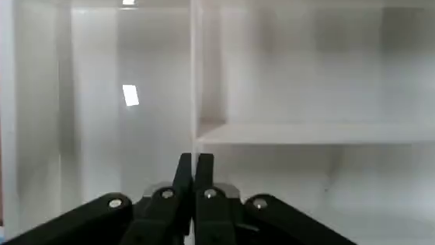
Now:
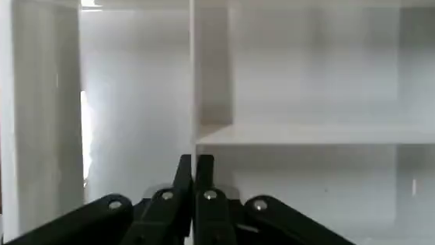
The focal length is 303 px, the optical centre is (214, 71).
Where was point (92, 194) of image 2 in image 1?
hidden
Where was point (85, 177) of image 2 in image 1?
hidden
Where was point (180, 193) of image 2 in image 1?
on the gripper
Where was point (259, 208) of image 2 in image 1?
on the gripper
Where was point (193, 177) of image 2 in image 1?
on the gripper
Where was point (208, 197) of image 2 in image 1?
on the gripper
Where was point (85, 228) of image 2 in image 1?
on the gripper
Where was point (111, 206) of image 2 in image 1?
on the gripper
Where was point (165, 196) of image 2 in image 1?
on the gripper
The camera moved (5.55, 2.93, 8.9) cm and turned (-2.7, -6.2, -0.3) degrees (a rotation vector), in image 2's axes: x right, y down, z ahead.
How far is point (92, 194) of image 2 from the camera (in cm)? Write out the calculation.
In image 1: hidden, so can't triangulate
Estimated depth ≈ 16.9 cm
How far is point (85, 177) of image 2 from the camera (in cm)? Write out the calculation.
In image 1: hidden, so can't triangulate
Estimated depth ≈ 16.9 cm
